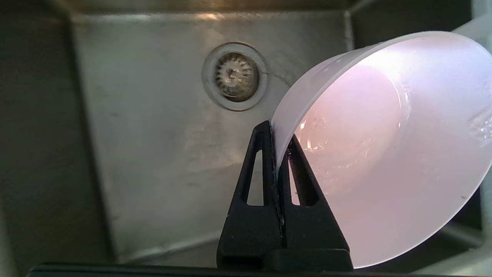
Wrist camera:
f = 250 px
[INFO] the drain at (235, 69) measured width: 4.5 inches
[INFO] camera-to-drain at (235, 69) distance: 17.1 inches
